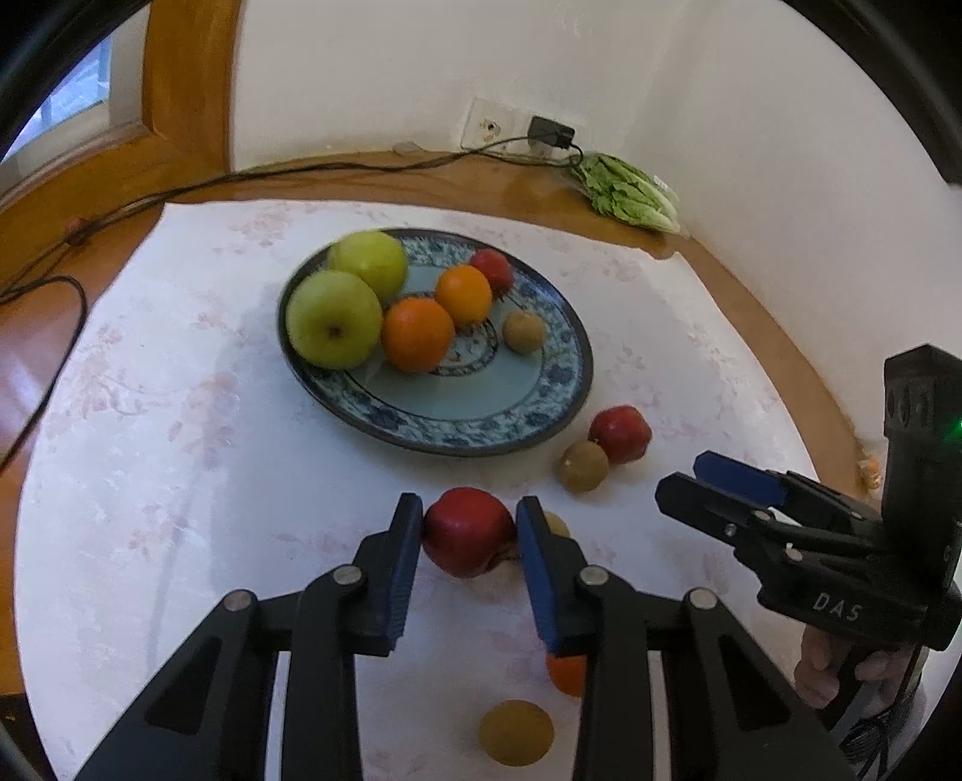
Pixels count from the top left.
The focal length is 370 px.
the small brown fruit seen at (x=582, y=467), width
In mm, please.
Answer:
Best guess: 24 millimetres.
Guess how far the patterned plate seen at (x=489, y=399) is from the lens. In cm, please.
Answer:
It's about 18.4 centimetres away.
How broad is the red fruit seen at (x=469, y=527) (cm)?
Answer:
It's about 2.8 centimetres across.
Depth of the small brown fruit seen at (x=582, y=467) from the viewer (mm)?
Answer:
161 millimetres from the camera.
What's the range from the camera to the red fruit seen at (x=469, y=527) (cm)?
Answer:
Approximately 11.2 centimetres.
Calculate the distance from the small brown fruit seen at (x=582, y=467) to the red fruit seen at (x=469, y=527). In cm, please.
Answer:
Roughly 7.2 centimetres.
